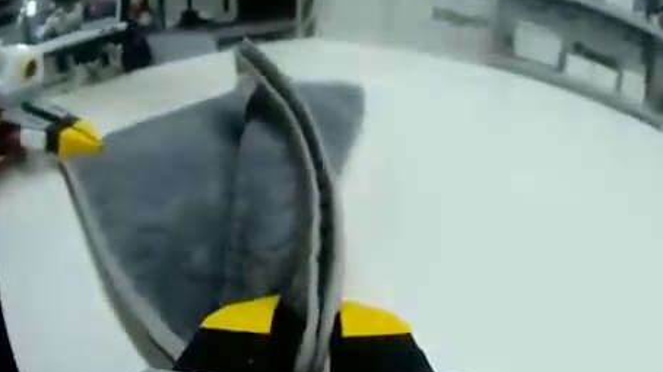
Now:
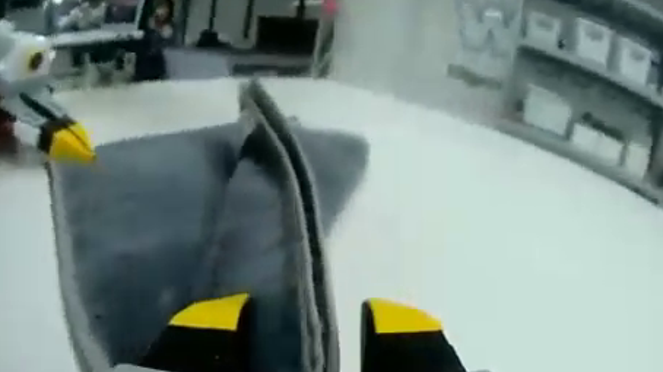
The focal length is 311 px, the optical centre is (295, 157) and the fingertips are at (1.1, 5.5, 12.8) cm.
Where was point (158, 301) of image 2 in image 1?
[193, 261]
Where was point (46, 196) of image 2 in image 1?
[64, 192]
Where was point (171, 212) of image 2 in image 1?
[189, 181]
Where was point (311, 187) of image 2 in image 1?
[315, 136]
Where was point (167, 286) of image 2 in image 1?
[199, 247]
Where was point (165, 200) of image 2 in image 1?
[181, 172]
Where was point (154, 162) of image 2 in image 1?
[160, 141]
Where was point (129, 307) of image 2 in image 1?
[165, 268]
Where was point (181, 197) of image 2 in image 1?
[194, 166]
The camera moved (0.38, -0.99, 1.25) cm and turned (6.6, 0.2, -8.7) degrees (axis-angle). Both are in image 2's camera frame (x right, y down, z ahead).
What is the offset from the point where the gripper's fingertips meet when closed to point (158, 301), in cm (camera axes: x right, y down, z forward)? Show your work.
Same point in image 1: (193, 261)
Lens distortion: too large to triangulate
Depth by eye ≈ 14.8 cm
Right of the camera ≈ -7.7 cm
Down from the camera ≈ 8.1 cm
From the fingertips = (right, down, depth) - fingertips = (-7.7, 8.1, 14.8) - (1.1, 5.5, 12.8) = (-8.8, 2.6, 2.0) cm
If I closed now, would that point be between the fingertips? no
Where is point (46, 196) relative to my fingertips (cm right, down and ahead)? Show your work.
Same point in image 1: (64, 192)
Lens distortion: too large to triangulate
Depth by eye ≈ 21.5 cm
Right of the camera ≈ -22.9 cm
Down from the camera ≈ 3.6 cm
From the fingertips = (right, down, depth) - fingertips = (-22.9, 3.6, 21.5) - (1.1, 5.5, 12.8) = (-24.0, -1.9, 8.7) cm
If I closed now, would that point be between the fingertips? no
